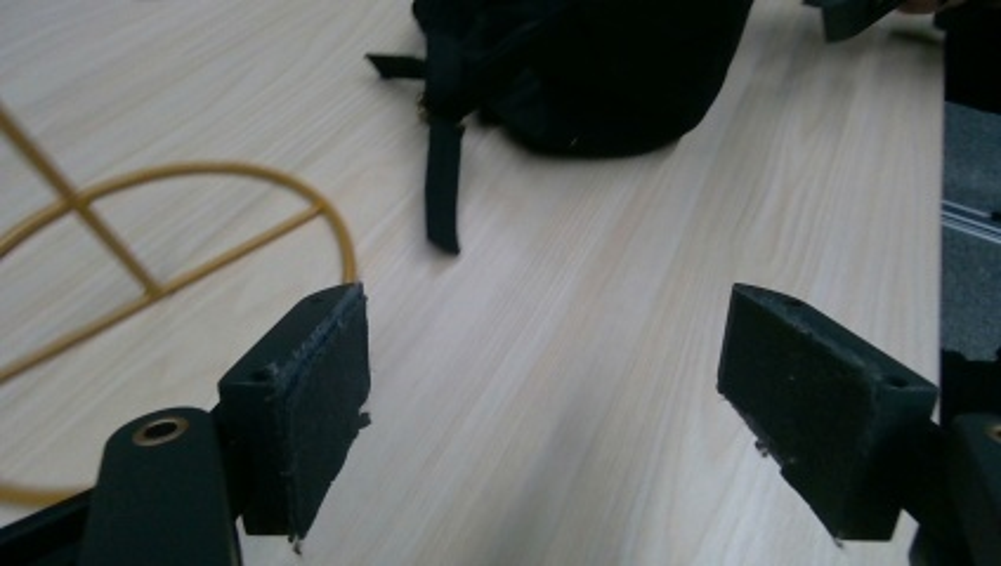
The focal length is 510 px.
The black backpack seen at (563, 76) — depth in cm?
22.5

